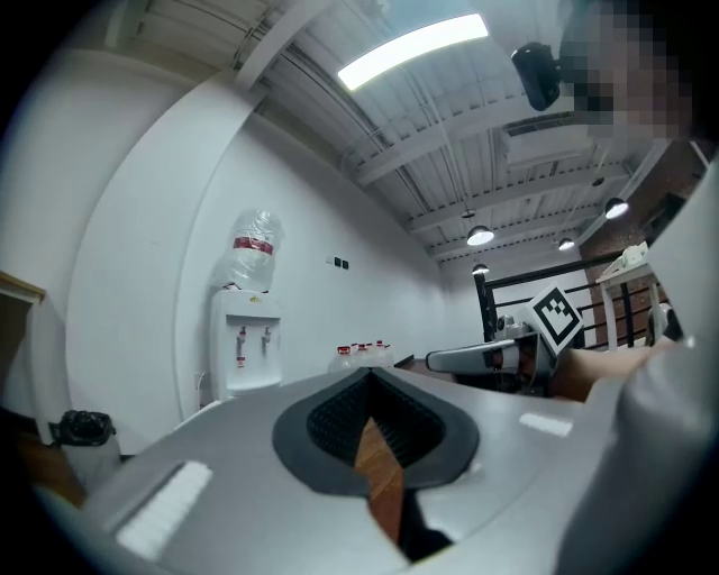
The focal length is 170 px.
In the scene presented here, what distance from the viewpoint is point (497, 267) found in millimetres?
4194

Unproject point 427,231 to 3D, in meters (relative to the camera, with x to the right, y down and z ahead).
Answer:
(1.570, -1.311, 3.794)

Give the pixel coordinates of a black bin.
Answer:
(83, 429)

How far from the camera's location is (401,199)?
9.285ft

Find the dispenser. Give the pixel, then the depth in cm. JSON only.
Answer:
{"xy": [244, 352], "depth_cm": 60.9}

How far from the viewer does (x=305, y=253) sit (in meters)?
1.43

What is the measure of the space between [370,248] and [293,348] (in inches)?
61.99

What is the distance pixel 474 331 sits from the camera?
4.18 meters

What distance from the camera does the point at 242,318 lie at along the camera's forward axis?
631mm

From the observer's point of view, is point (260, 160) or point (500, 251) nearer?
point (260, 160)

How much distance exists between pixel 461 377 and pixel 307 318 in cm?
131.7

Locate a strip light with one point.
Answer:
(412,51)

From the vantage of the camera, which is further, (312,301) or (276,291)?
(312,301)

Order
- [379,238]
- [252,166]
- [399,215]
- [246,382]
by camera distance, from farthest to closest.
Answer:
[399,215] → [379,238] → [252,166] → [246,382]

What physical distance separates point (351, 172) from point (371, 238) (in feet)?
3.18

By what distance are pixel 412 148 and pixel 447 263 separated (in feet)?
13.73

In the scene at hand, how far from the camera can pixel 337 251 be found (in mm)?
1758

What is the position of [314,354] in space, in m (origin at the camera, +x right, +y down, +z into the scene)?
(-0.403, 0.572, 1.333)

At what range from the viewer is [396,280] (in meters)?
2.70

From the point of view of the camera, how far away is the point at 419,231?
11.414 feet
